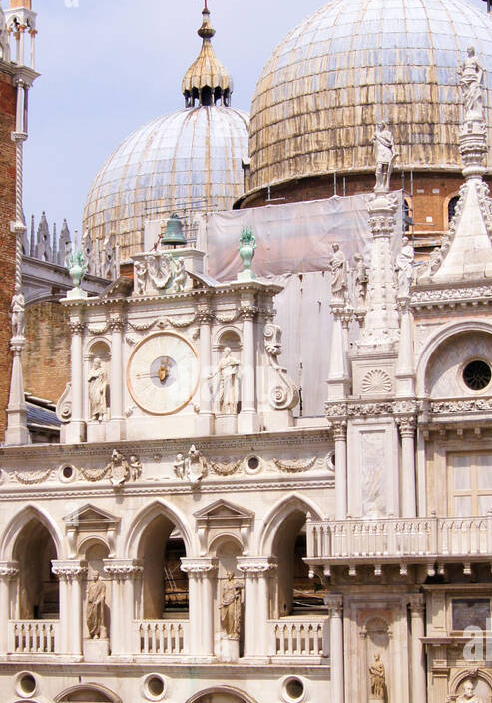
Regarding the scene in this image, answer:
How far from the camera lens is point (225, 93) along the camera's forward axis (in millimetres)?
71314

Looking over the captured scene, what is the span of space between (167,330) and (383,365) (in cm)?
570

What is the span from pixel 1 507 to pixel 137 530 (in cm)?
362

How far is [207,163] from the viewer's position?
66141 mm

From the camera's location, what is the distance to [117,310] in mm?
37986

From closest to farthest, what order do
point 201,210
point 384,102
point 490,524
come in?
point 490,524
point 384,102
point 201,210

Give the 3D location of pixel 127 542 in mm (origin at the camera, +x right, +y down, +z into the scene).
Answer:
(-2535, 4077, 36788)

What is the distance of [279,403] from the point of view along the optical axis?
3600cm

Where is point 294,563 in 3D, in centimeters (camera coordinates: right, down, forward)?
(111, 482, 3921)

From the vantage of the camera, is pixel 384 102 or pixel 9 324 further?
pixel 384 102

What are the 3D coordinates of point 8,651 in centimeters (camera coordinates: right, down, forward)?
(-525, 663, 3798)

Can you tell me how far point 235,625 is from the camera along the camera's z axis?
1395 inches

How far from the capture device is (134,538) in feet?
121

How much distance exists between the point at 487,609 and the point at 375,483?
3.25 m

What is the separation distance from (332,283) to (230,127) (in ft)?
107

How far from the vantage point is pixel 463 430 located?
33.2 metres

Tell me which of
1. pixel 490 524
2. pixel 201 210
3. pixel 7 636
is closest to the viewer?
pixel 490 524

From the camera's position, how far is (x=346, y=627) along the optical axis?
109ft

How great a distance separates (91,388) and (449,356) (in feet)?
28.4

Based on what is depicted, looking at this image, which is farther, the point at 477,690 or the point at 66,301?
the point at 66,301

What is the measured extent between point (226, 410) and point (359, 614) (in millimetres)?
5633

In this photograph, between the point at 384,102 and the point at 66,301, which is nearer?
the point at 66,301

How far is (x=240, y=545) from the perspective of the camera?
35.7 metres
